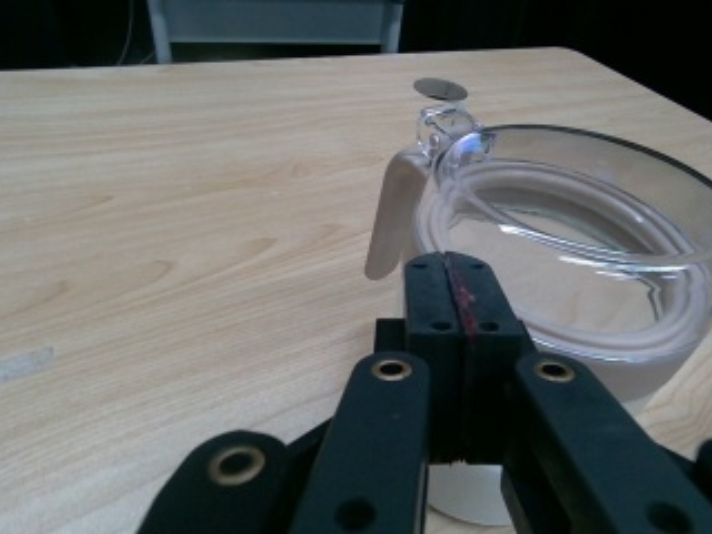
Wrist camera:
Operator: is the camera less than 1.5 inches away from the surface at <490, 301>
Robot: no
Operator: Of the surface at <188, 27> and the surface at <517, 92>, which sits deeper in the scene?
Robot: The surface at <188, 27> lies farther out.
Operator: The surface at <392, 76> is how far from the camera?
Robot: About 17.2 inches.
Operator: From the camera, how far is the surface at <684, 143>?
Robot: 15.8 inches or so.
Operator: What depth would a depth sensor at the camera report for the surface at <63, 479>?
Robot: It's 6.3 inches away.
